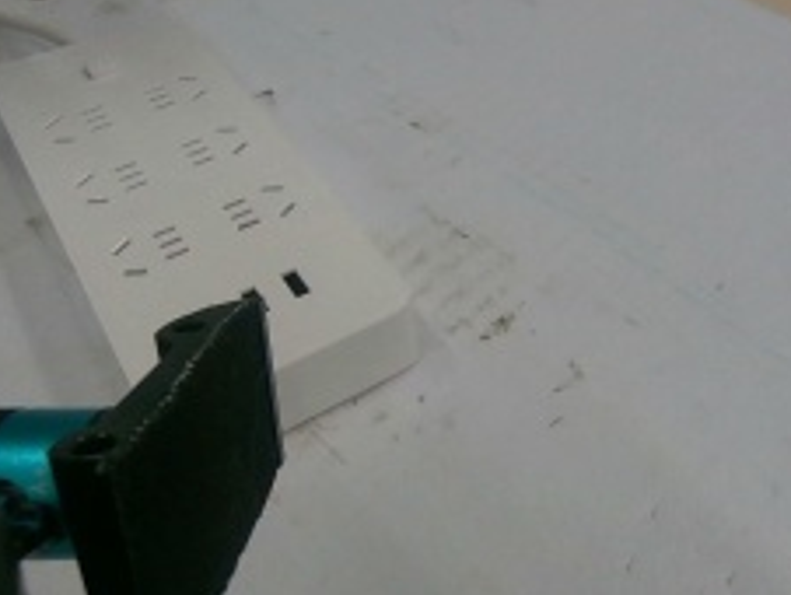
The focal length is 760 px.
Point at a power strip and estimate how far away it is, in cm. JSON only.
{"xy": [197, 218], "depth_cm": 25.8}
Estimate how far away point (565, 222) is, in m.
0.301
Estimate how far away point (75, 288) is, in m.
0.278
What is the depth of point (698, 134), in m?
0.336
